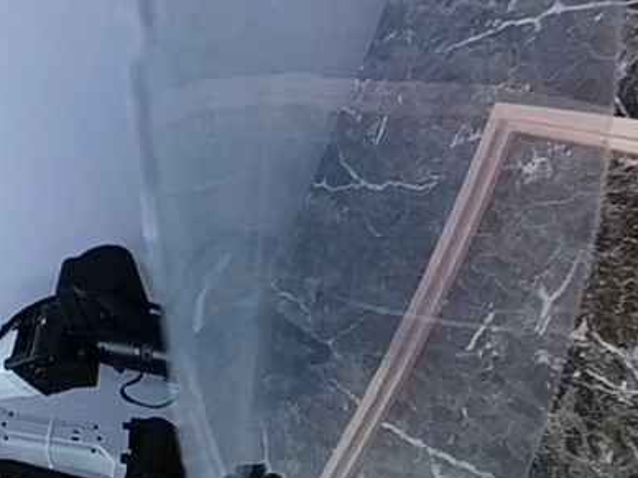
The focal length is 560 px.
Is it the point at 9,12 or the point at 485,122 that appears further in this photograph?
the point at 9,12

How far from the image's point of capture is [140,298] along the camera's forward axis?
44.8cm

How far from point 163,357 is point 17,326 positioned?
0.527ft

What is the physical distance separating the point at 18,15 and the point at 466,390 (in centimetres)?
69.2

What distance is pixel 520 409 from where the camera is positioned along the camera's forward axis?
0.38 m

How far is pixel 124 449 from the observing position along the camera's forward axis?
62.2cm

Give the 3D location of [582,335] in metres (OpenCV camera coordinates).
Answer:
(0.186, 0.068, 0.365)

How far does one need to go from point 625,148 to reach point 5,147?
2.372 ft

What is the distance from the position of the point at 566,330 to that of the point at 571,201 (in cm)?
9.7

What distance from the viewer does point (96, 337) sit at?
1.523ft

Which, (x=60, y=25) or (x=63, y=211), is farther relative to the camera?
(x=63, y=211)

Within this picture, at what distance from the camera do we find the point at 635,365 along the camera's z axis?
322 millimetres

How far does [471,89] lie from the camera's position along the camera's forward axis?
0.44 m

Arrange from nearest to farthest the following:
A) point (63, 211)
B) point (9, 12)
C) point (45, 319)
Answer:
point (45, 319)
point (9, 12)
point (63, 211)

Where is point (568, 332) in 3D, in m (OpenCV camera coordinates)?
(0.179, 0.067, 0.376)

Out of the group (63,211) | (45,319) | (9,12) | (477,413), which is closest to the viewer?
(477,413)

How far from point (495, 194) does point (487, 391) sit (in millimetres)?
149

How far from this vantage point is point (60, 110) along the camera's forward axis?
695 mm

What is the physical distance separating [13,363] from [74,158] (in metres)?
0.35

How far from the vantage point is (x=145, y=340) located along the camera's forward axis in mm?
462

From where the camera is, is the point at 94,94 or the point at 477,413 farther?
the point at 94,94

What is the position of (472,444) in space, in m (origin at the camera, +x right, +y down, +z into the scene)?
(0.116, 0.151, 0.391)

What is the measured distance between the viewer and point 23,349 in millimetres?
469
